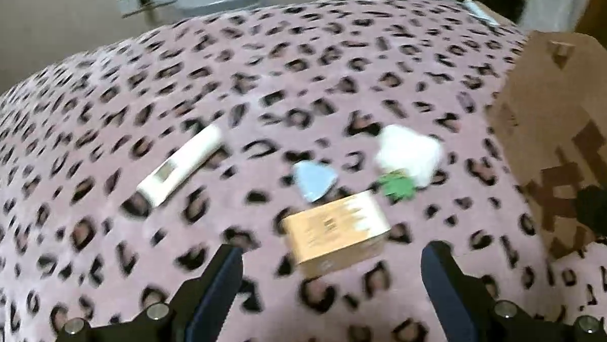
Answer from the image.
Moving the pink leopard-print cover at (188, 110) which way, left or right, would make it less off-centre in the picture?
Right.
If this photo were printed as a transparency, would the white stick-shaped tube appear on the left or right when viewed face-up?
Left.
From this camera angle, which side of the white pouch should you search to find the white stick-shaped tube: right or left?
Left.
If the camera pans right, will the pink leopard-print cover at (188, 110) drift toward the middle of the frame?
No.
